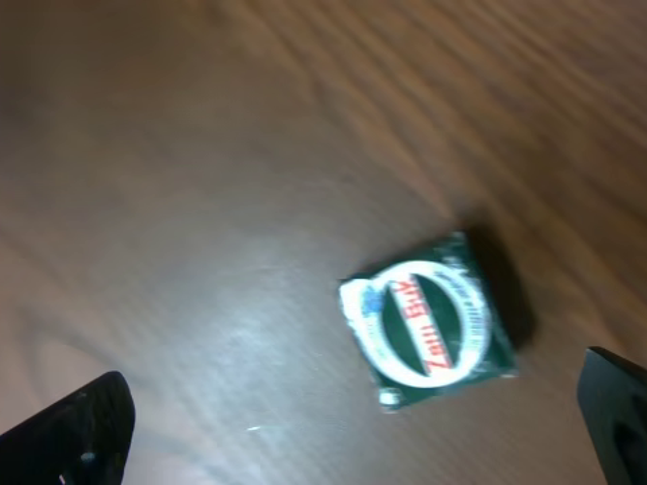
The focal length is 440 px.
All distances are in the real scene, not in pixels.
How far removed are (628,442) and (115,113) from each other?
0.931ft

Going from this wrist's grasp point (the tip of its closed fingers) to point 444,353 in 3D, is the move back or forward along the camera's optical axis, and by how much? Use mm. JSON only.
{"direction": "forward", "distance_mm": 92}

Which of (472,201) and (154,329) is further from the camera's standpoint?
(154,329)

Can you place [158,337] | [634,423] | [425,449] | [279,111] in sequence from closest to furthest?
[634,423] < [425,449] < [279,111] < [158,337]

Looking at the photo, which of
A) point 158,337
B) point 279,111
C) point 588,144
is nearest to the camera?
point 588,144

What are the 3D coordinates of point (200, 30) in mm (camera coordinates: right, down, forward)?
(-69, -120, 247)

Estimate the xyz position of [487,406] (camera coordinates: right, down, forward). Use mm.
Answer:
(78, 78, 204)

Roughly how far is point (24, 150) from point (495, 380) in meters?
0.310

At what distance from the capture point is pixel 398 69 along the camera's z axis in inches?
8.46

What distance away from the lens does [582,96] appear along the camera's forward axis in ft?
0.625

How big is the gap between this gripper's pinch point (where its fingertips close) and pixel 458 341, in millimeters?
105

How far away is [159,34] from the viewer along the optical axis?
0.255 meters

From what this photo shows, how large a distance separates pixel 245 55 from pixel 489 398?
21.6cm

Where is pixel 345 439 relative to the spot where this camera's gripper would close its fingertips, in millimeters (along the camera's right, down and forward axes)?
(8, 67, 129)

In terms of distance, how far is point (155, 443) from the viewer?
0.844 ft

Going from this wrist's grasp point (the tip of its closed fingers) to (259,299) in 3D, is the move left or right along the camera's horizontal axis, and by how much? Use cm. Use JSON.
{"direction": "left", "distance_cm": 3.8}

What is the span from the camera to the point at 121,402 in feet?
0.313

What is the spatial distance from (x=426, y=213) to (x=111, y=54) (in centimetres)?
21.0

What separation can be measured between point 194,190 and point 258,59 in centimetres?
8.0

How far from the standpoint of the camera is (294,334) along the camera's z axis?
232mm

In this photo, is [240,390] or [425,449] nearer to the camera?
[425,449]

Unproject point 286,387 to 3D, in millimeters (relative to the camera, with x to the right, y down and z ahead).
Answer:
(-19, 77, 234)

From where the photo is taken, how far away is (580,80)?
0.626 feet

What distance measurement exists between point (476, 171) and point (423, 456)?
141 millimetres

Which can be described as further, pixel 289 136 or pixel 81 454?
pixel 289 136

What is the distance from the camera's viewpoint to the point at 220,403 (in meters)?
0.245

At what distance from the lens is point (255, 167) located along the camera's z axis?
23.8 cm
